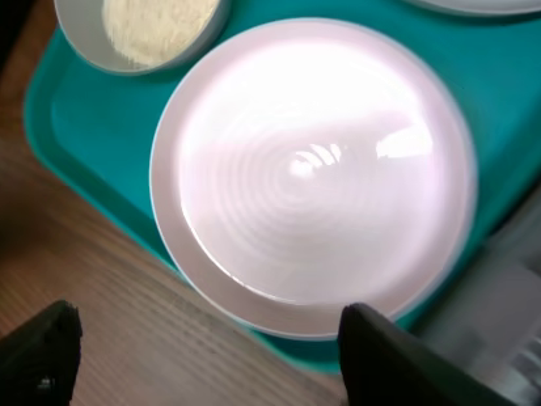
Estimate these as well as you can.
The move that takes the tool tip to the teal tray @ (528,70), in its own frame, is 170 mm right, 26 mm up and 155 mm forward.
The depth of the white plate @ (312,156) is 262 mm.
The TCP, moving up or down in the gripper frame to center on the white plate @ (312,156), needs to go 31 mm down.
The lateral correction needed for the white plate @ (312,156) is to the right.
